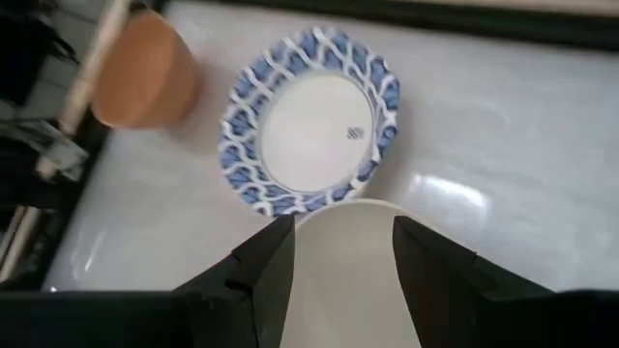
Q: Is the patterned bowl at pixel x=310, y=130 positioned less than 50cm from the arm's fingertips? (yes/no)
A: yes
